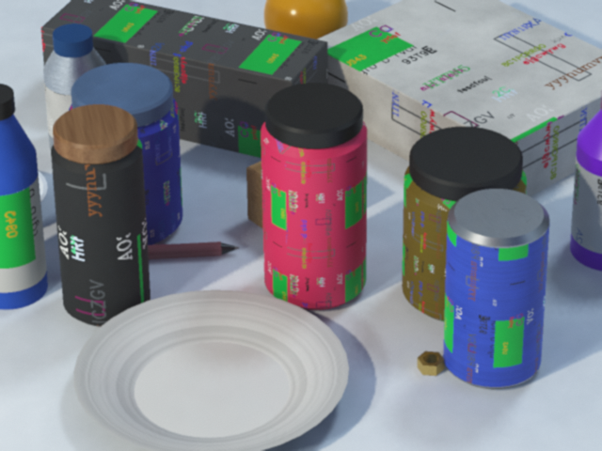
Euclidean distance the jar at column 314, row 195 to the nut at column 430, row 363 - 0.14 metres.
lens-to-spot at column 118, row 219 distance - 1.54 metres.
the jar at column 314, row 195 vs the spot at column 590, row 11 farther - The spot at column 590, row 11.
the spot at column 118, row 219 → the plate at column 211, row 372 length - 0.12 metres.
